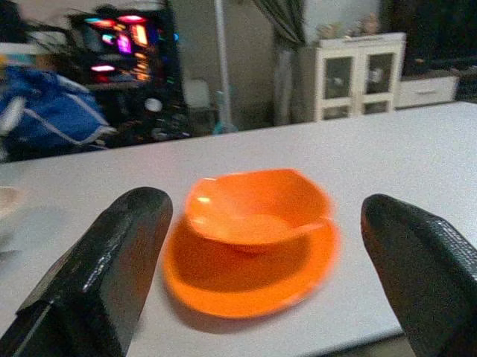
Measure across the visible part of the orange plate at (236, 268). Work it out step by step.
Real span ≈ 17.6 cm
Opposite edges: (162, 268), (329, 269)
Apparent span = √((329 − 162)² + (269 − 268)²) = 167 px
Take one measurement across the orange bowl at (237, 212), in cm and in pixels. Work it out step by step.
Real span ≈ 16.6 cm
Opposite edges: (186, 218), (330, 204)
Apparent span = √((330 − 186)² + (218 − 204)²) = 145 px
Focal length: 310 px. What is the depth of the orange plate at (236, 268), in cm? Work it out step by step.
Depth = focal length × real span ÷ apparent span = 310 × 17.6 ÷ 167 = 32.7 cm
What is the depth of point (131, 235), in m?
0.071
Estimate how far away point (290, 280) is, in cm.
30.8
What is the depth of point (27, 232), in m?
0.443
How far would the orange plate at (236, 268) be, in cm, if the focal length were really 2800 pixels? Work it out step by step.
Depth = focal length × real span ÷ apparent span = 2800 × 17.6 ÷ 167 = 295.1 cm
